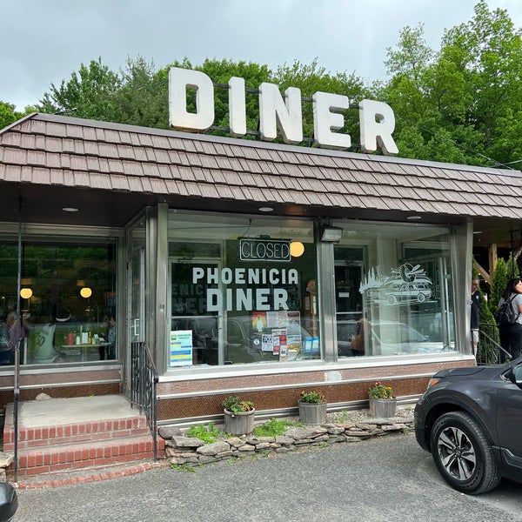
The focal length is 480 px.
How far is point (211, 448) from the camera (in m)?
5.305
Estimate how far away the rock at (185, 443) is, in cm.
528.9
